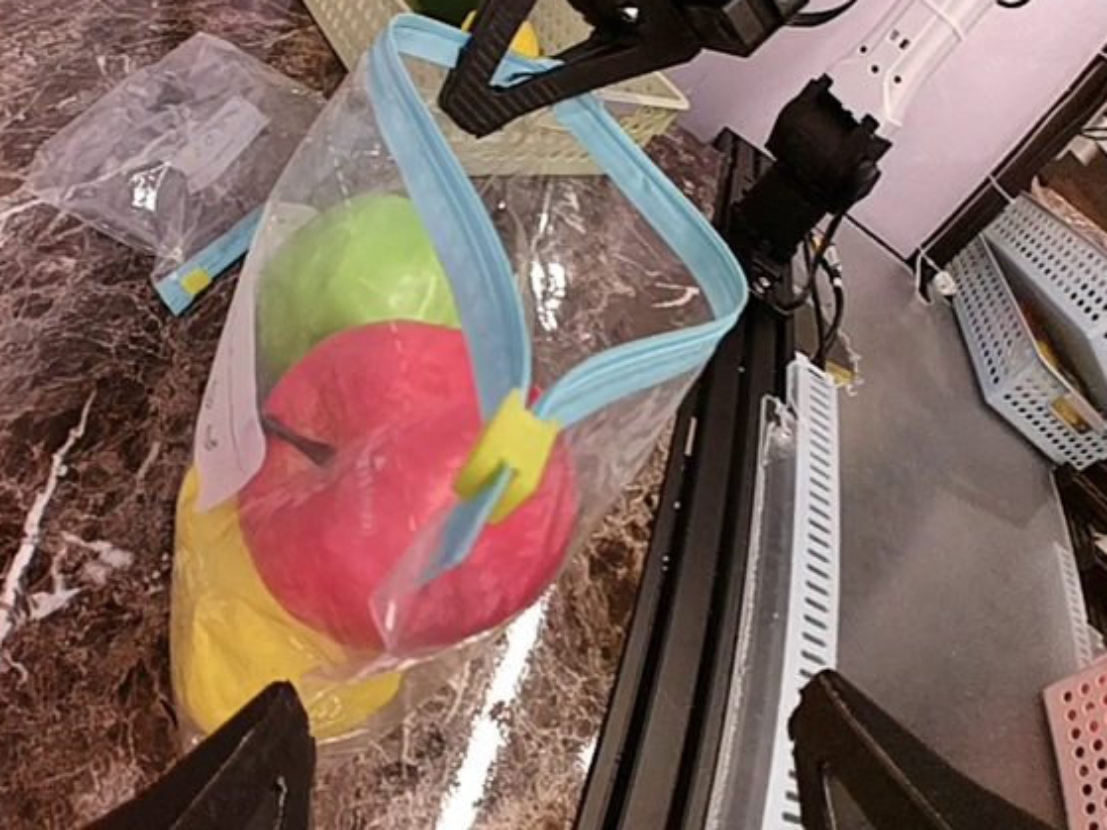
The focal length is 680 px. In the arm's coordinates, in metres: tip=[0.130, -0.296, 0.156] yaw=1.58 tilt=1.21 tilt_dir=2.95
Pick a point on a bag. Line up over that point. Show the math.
Bag: at (171, 163)
Going straight down, the gripper lands at: (355, 791)
Gap right in the picture ≈ -0.147 m
Gap up in the picture ≈ 0.254 m
Picture right, in the arm's axes = (cos(yaw), sin(yaw)) = (cos(1.58), sin(1.58)) = (-0.009, 1.000)
Picture up, in the arm's axes = (-sin(yaw), cos(yaw)) = (-1.000, -0.009)
Move = gap right × picture right + gap up × picture up = -0.147 × (-0.009, 1.000) + 0.254 × (-1.000, -0.009) = (-0.253, -0.149) m
Target = tip + move = (0.130, -0.296) + (-0.253, -0.149) = (-0.123, -0.445) m
Distance to move = √((-0.253)² + (-0.149)²) = 0.294 m
Lined up already (within 0.02 m)? 0.294 ≥ 0.02, so no
